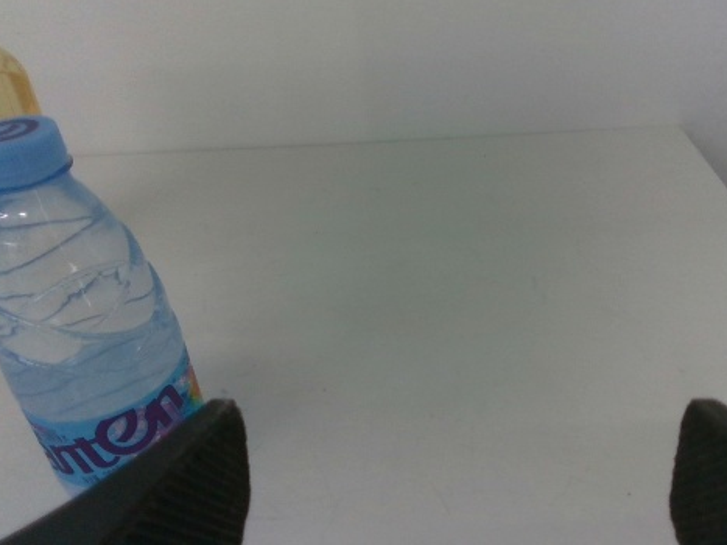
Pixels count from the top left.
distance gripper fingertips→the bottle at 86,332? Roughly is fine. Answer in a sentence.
The straight-line distance between the gripper tips and the bottle at 86,332 is 7 inches.

